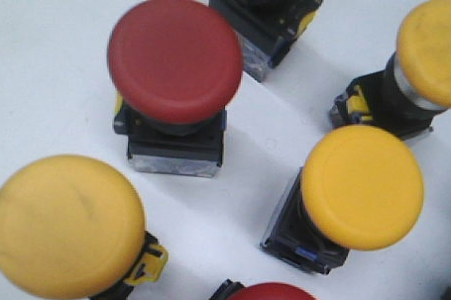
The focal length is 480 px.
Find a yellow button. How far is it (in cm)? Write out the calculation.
Position in the image: (66, 218)
Opposite edges: (65, 155), (65, 299)
Size in the image = 299 − 155 = 144 px
Physical size ≈ 3.8 cm
Distance from the camera = focal length × physical size ÷ size in the image = 480 × 3.8 ÷ 144 = 12.7 cm
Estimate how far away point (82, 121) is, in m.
0.20
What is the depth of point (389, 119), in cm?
19.3
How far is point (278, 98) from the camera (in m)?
0.23
